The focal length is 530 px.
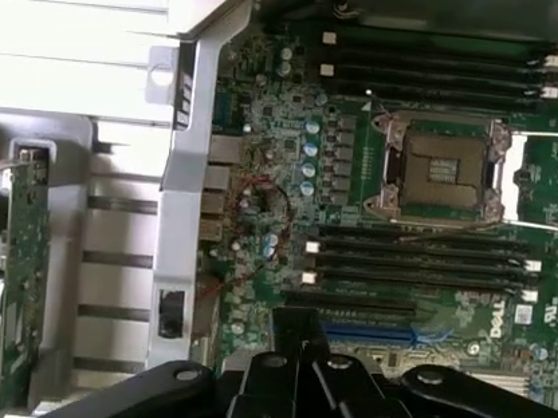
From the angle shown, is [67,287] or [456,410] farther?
[67,287]

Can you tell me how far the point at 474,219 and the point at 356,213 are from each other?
80mm

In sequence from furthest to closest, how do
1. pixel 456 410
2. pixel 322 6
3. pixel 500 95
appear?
pixel 500 95 > pixel 322 6 > pixel 456 410

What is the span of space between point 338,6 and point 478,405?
0.257 m

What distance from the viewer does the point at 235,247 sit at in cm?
35.6

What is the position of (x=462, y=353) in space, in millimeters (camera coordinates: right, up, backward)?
(126, -99, -376)

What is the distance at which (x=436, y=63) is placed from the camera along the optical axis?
1.161 ft

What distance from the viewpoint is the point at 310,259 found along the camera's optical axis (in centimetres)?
34.7

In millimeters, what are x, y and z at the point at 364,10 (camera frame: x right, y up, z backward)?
(51, 119, -311)

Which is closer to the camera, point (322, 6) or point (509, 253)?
point (322, 6)

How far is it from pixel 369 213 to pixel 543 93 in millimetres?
137

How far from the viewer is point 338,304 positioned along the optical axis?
14.42 inches

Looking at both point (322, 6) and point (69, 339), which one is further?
point (69, 339)

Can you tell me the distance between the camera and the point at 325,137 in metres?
0.356

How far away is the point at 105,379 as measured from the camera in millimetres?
386

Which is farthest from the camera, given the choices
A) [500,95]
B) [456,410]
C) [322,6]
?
[500,95]

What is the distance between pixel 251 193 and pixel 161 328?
15.8cm

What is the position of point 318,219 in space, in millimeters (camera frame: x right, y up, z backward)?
(27, -7, -361)

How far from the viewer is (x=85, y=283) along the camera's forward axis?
14.93 inches

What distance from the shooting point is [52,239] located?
0.370 m

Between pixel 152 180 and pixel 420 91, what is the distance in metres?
0.196

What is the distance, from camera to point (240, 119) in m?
0.351

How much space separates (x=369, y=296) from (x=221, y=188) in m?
0.127
